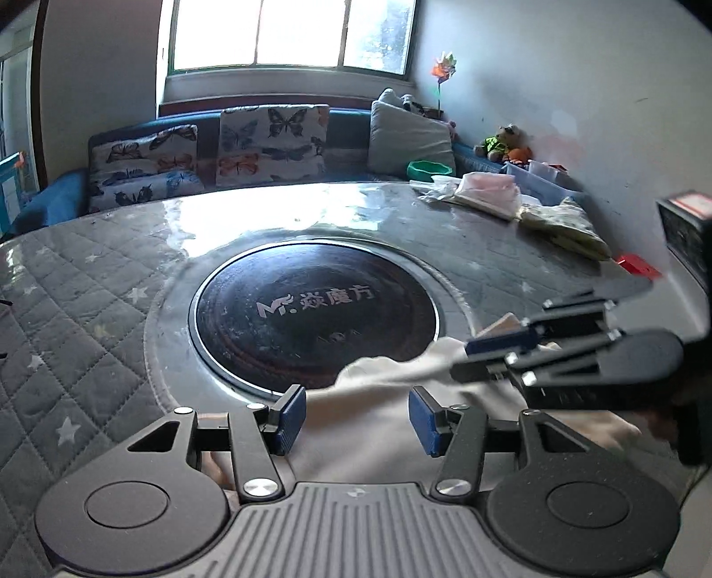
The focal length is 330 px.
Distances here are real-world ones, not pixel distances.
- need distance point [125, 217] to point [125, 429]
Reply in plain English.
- Around 40.2 centimeters, point to point.
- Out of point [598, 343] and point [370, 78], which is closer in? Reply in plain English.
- The nearer one is point [598, 343].
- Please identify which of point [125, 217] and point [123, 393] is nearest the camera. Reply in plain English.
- Point [123, 393] is in front.
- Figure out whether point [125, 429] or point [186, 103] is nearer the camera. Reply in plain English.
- That would be point [125, 429].
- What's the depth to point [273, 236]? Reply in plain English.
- Looks like 40.4 centimeters.
